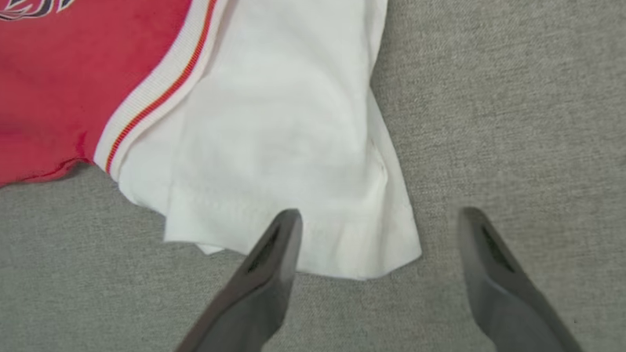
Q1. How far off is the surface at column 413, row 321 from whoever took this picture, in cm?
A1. 13.7 centimeters.

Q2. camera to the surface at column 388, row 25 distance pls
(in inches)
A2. 5.2 inches.

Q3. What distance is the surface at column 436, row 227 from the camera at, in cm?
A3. 13.1 centimeters.

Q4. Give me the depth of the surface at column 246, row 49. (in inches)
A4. 5.2 inches.

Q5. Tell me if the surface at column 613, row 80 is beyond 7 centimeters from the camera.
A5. Yes.

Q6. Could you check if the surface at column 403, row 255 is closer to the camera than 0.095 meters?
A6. No.

